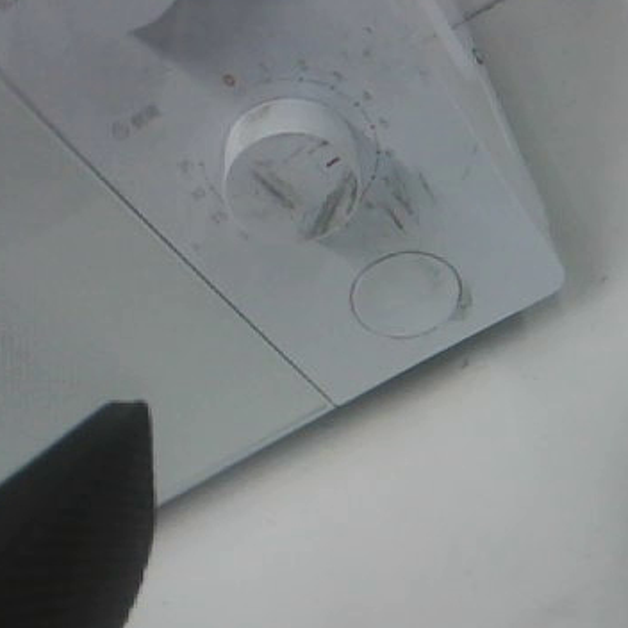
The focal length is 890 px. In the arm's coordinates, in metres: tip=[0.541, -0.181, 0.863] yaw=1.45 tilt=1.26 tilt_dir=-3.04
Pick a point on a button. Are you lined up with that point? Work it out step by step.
Button: at (405, 293)
Where the gripper would land, going straight down: below the image
Offset right in the image ≈ -0.053 m
Offset up in the image ≈ 0.126 m
Image right, in the arm's axes = (cos(yaw), sin(yaw)) = (cos(1.45), sin(1.45)) = (0.121, 0.993)
Image up, in the arm's axes = (-sin(yaw), cos(yaw)) = (-0.993, 0.121)
Move = offset right * image right + offset up * image up = -0.053 * (0.121, 0.993) + 0.126 * (-0.993, 0.121) = (-0.132, -0.037) m
Goal = tip + move = (0.541, -0.181) + (-0.132, -0.037) = (0.409, -0.218) m
Distance to move = sqrt((-0.132)^2 + (-0.037)^2) = 0.137 m
Lined up (within 0.02 m)? 0.137 >= 0.02, so no
